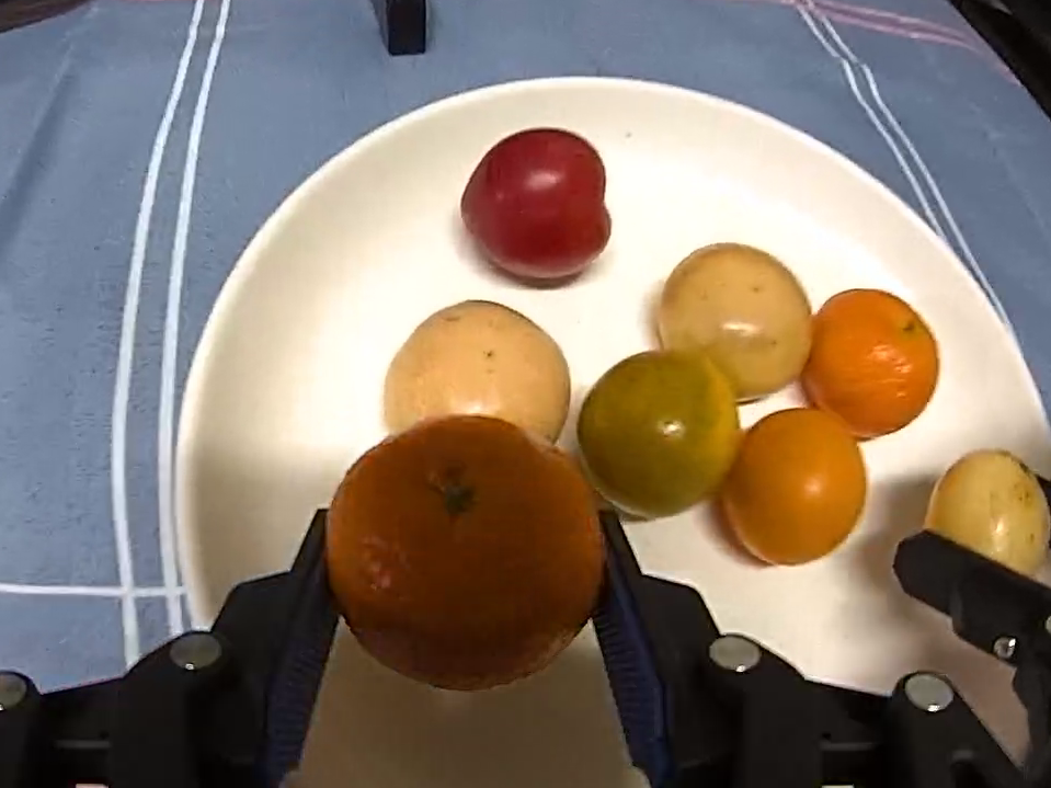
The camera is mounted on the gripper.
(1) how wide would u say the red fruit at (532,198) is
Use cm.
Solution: 3.9cm
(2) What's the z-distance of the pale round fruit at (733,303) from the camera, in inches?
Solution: 6.5in
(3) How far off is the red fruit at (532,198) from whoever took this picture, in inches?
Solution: 6.7in
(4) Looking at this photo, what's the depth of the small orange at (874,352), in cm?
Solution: 16.0cm
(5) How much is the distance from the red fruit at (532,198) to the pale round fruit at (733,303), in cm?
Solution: 6.0cm
